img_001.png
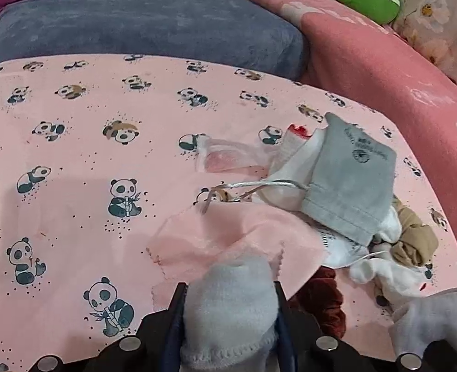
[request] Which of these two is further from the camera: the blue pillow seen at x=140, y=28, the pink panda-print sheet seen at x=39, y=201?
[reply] The blue pillow.
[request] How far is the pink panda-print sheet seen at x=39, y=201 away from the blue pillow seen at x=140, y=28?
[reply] ~38.1 centimeters.
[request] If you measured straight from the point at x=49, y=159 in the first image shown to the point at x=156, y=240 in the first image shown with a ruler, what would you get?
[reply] ~12.3 centimeters.
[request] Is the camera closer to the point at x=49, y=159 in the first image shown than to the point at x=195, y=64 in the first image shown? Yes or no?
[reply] Yes.
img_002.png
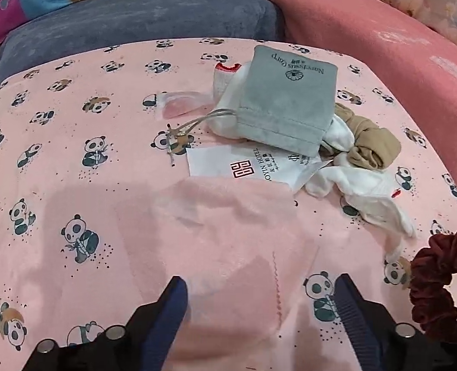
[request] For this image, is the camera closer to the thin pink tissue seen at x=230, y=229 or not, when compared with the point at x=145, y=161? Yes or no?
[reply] Yes.
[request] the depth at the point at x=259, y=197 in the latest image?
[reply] ~19.6 centimeters.
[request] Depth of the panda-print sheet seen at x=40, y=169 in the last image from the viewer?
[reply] ~20.3 centimeters.
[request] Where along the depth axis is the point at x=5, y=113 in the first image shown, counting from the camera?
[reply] ~23.6 centimeters.
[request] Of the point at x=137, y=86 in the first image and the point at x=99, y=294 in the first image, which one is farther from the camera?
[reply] The point at x=137, y=86 in the first image.
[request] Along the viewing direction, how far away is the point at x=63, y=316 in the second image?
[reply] ~13.5 centimeters.
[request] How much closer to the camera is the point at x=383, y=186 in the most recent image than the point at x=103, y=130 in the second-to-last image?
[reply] 5.7 centimeters.
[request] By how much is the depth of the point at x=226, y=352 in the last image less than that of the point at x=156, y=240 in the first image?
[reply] 5.4 centimeters.
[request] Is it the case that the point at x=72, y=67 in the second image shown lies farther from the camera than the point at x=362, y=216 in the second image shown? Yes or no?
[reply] Yes.
